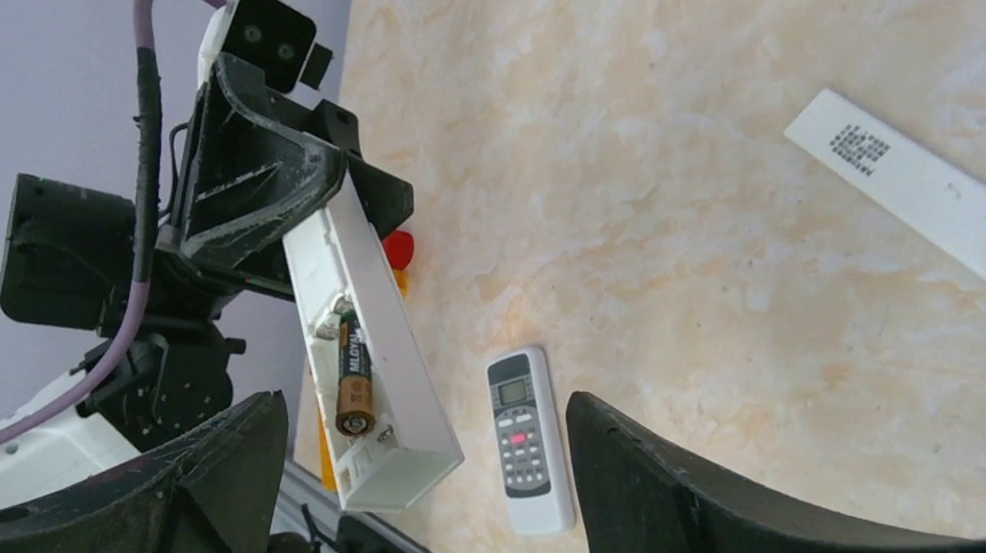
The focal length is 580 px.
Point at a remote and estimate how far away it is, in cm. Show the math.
Position in the image: (534, 469)
Opposite edges: (511, 354), (545, 533)
Size in the image = sqrt((545 - 511)^2 + (533 - 354)^2) = 182 px
True size: about 13.0 cm
Distance = focal length * true size / size in the image = 580 * 13.0 / 182 = 41.4 cm
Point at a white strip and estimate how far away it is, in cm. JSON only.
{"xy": [938, 200], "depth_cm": 26.0}
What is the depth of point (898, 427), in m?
0.265
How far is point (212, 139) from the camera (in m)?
0.243
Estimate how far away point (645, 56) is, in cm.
38.9
